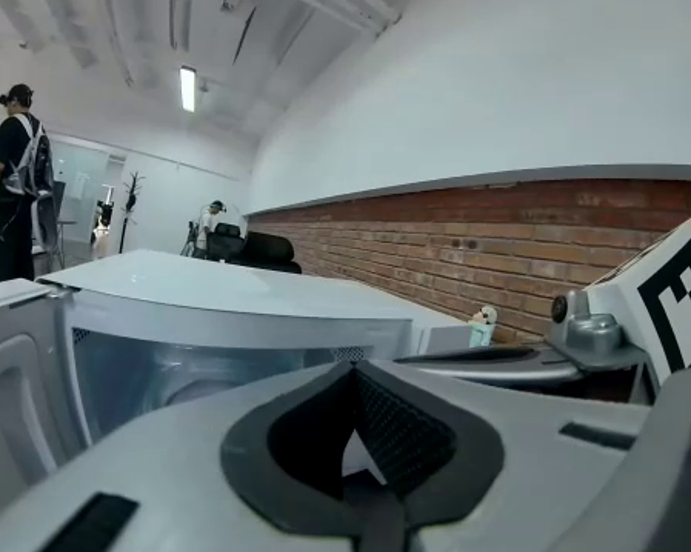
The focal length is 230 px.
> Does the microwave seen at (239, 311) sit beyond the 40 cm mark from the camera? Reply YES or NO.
NO
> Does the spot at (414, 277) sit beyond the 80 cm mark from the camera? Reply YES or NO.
YES
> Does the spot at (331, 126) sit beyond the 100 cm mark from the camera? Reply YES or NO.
YES
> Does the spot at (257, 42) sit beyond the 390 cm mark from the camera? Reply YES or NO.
NO
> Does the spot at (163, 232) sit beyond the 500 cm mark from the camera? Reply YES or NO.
NO
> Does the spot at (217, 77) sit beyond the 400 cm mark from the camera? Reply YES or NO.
NO
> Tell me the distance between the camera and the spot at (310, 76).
217 cm
